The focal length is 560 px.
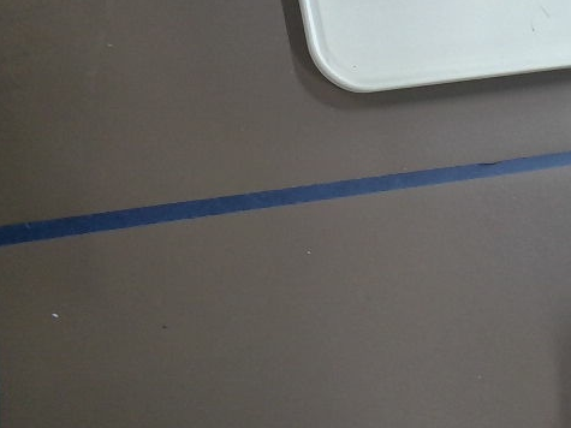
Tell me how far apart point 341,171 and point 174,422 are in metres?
0.167

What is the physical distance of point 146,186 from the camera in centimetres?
30.7

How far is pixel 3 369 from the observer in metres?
0.282

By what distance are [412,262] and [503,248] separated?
0.066 metres

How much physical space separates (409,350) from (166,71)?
21.5 centimetres

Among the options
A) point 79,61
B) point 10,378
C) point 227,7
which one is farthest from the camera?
point 227,7

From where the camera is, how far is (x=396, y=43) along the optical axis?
351mm

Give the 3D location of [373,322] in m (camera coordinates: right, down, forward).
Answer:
(0.052, 0.065, 0.331)

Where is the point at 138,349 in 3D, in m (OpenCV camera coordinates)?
(-0.076, 0.070, 0.298)

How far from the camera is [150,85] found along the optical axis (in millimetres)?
313

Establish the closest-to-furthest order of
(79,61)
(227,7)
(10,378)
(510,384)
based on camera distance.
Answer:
(10,378) < (79,61) < (227,7) < (510,384)

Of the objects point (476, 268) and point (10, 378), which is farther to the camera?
point (476, 268)

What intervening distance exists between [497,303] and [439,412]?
0.078 meters

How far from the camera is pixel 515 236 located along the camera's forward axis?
1.184 ft

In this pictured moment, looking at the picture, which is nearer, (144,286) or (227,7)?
(144,286)

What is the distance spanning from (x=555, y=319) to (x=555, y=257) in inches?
1.60

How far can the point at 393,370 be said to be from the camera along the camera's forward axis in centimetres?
33.1

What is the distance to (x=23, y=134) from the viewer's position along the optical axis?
0.295m

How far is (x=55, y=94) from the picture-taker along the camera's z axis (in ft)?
0.985

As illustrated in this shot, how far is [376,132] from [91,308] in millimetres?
191

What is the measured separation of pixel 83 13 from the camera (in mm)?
308

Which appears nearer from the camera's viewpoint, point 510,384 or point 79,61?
point 79,61

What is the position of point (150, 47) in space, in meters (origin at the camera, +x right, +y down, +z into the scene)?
(-0.075, -0.093, 0.315)
